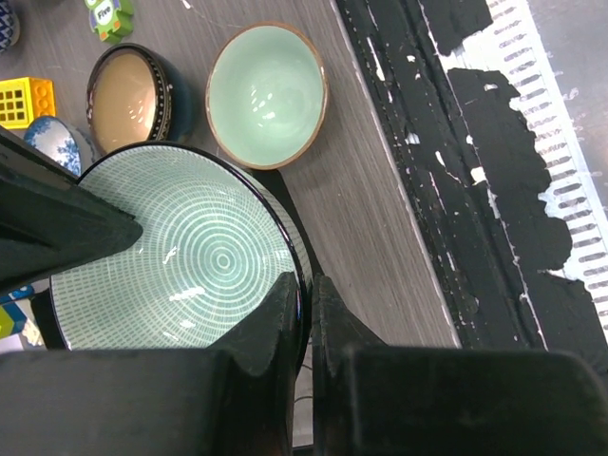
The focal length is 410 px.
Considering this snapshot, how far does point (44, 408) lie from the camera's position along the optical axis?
0.102 feet

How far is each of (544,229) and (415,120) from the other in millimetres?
137

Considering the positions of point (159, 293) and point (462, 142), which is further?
point (462, 142)

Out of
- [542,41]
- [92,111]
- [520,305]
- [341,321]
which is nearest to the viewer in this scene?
[341,321]

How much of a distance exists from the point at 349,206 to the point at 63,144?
0.380 metres

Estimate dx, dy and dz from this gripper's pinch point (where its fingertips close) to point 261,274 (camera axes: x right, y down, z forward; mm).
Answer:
(-17, 1, 25)

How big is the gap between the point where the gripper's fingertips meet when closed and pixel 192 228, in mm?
61

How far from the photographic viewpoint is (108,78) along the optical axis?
43.1cm

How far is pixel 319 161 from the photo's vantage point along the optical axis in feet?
1.317

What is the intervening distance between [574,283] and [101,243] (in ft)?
1.082

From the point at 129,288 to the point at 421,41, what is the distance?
299mm

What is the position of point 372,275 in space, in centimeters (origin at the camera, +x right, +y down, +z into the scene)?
(6.6, 4.6, 39.3)

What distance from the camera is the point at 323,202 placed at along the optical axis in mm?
406

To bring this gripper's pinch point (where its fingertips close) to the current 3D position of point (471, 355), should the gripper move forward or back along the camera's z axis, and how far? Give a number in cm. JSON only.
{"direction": "back", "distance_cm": 11.6}

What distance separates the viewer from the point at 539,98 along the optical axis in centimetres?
30.8

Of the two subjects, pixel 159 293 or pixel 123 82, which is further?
pixel 123 82

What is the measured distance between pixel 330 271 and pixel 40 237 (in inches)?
11.61

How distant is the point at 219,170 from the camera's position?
15.0 centimetres

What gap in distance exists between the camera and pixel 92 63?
20.58 inches

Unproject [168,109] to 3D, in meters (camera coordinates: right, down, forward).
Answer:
(-0.128, -0.112, 0.389)

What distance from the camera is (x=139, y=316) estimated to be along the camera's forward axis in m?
0.186

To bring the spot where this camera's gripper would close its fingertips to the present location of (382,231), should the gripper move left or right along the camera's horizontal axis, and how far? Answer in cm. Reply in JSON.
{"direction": "right", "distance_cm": 7.4}

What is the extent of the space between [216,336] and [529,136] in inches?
10.92

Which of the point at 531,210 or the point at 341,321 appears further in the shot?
the point at 531,210

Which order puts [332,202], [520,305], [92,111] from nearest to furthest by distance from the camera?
1. [520,305]
2. [332,202]
3. [92,111]

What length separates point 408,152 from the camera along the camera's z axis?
361 millimetres

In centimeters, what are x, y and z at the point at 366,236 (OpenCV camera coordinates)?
(5.9, 0.8, 39.1)
